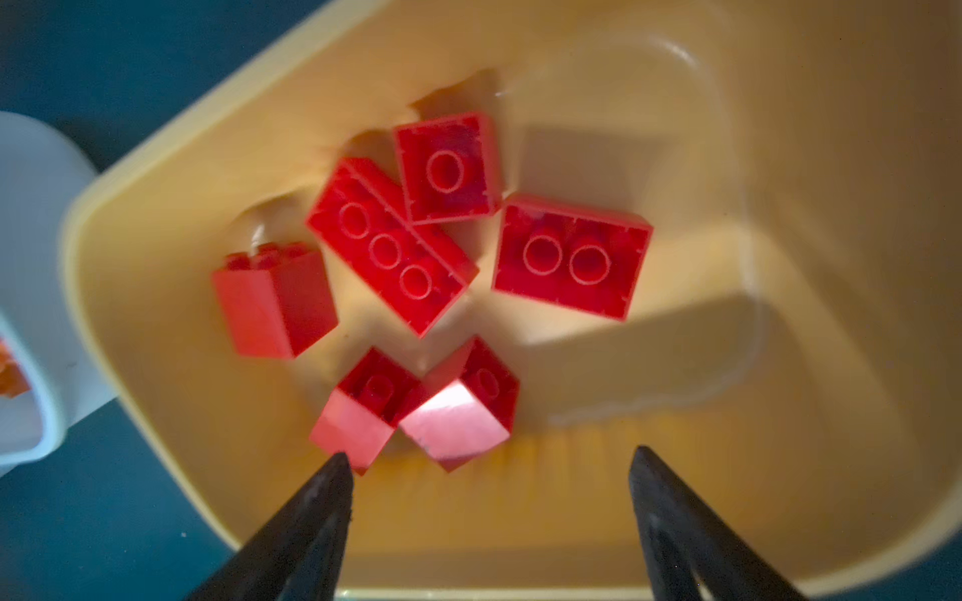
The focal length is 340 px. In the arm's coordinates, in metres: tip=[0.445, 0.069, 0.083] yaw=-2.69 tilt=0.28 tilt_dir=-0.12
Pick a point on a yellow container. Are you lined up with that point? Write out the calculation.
Yellow container: pixel (763, 123)
Spot straight below the gripper: (515, 356)
Error right in the picture ≈ 0.076 m
Error up in the picture ≈ 0.091 m
Picture right, in the arm's axes = (cos(yaw), sin(yaw)) = (cos(-2.69), sin(-2.69)) = (-0.900, -0.436)
Picture up, in the arm's axes = (-sin(yaw), cos(yaw)) = (0.436, -0.900)
Move = error right × picture right + error up × picture up = 0.076 × (-0.900, -0.436) + 0.091 × (0.436, -0.900) = (-0.029, -0.115) m
Goal = tip + move = (0.445, 0.069) + (-0.029, -0.115) = (0.416, -0.046) m
Distance to move = √((-0.029)² + (-0.115)²) = 0.119 m
Lined up (within 0.02 m)? 0.119 ≥ 0.02, so no
